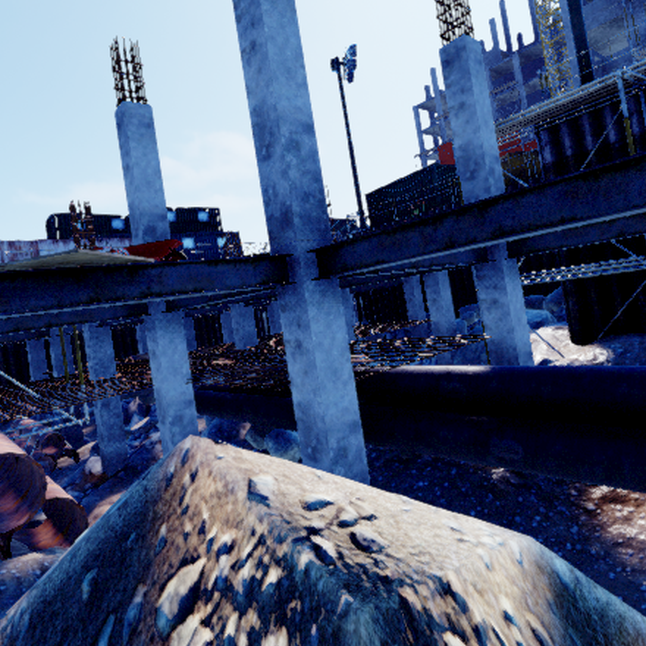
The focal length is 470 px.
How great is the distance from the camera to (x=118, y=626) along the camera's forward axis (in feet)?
6.41

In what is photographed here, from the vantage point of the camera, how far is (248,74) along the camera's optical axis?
6.12 meters

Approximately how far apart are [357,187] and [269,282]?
81.7 ft

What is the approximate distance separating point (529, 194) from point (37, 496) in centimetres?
884

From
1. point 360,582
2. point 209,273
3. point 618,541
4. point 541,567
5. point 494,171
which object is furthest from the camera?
point 494,171

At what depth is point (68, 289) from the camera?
4.39 meters

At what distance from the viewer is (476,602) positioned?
68.1 inches

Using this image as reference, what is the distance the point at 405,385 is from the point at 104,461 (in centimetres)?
1006

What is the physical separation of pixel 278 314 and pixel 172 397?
46.8 ft

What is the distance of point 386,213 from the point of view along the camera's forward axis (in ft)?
95.0

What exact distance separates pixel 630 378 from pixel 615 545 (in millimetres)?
2597

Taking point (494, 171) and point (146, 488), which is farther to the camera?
point (494, 171)

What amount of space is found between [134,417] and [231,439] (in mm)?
7834

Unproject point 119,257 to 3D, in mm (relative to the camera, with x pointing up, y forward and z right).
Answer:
(606, 4179, -1837)

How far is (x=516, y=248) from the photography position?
9.18 metres

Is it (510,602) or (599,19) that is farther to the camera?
(599,19)

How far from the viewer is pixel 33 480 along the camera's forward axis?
874 centimetres

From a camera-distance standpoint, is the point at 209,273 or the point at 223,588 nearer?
the point at 223,588

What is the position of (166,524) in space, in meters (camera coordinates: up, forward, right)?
(-0.83, 2.03, -0.66)

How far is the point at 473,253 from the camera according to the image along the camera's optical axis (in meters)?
9.02

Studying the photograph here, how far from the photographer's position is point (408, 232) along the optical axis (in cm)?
490

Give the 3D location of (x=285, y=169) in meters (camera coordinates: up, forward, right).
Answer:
(1.97, 5.83, -0.48)

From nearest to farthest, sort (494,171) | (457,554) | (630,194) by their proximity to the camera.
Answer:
(457,554) → (630,194) → (494,171)
